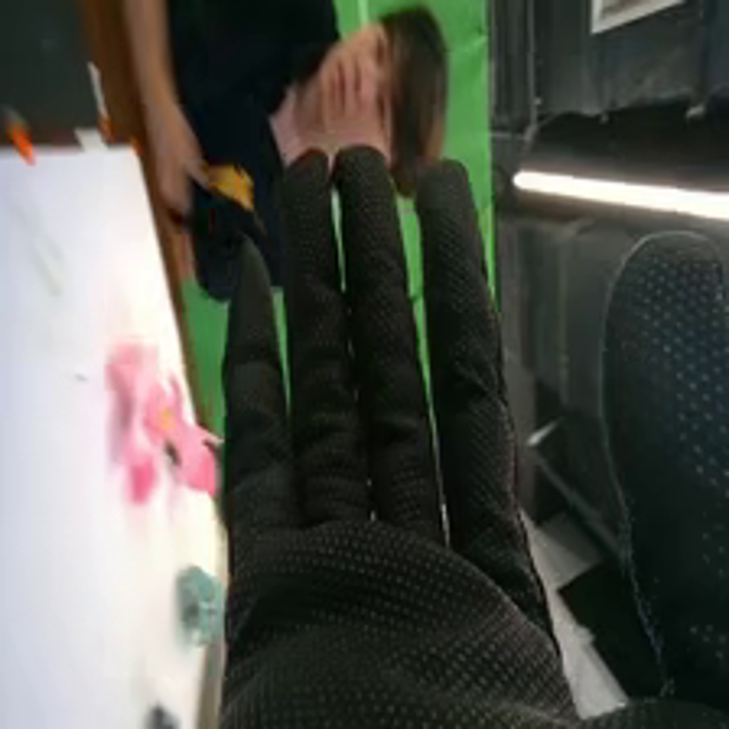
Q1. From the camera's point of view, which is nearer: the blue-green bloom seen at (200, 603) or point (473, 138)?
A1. Closer: the blue-green bloom seen at (200, 603)

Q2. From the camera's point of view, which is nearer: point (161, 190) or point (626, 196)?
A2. Closer: point (161, 190)

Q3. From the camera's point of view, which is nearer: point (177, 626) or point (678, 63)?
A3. Closer: point (177, 626)

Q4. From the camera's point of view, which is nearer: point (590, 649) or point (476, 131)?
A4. Closer: point (476, 131)

